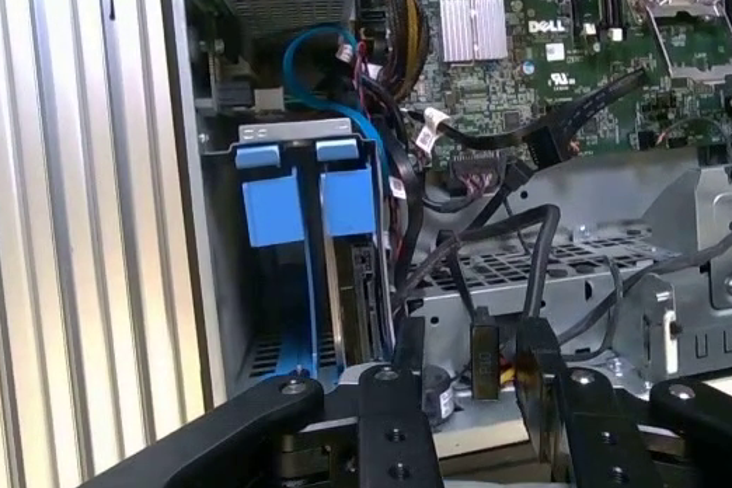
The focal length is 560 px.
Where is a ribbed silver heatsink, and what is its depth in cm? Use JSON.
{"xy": [474, 27], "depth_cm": 36.3}
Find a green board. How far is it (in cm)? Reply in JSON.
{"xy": [540, 94], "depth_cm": 38.2}
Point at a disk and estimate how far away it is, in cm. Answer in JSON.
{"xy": [354, 302], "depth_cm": 23.2}
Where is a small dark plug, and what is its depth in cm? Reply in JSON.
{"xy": [484, 354], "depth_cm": 15.8}
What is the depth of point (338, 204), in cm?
22.4
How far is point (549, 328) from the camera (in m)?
0.145
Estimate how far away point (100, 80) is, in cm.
34.6
